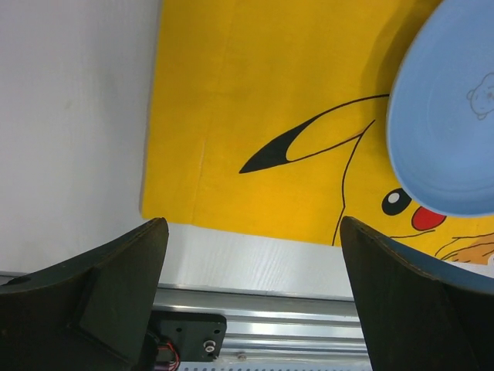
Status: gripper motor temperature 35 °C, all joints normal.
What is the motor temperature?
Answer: The gripper motor temperature is 35 °C.
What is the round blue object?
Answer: A plate or shallow dish
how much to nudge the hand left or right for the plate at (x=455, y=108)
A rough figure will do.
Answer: right 159 millimetres
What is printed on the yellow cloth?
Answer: A cartoon character's face with black-tipped ears
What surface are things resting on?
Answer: They are on a plain white tabletop.
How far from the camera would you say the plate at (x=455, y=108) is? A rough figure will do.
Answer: 234 millimetres
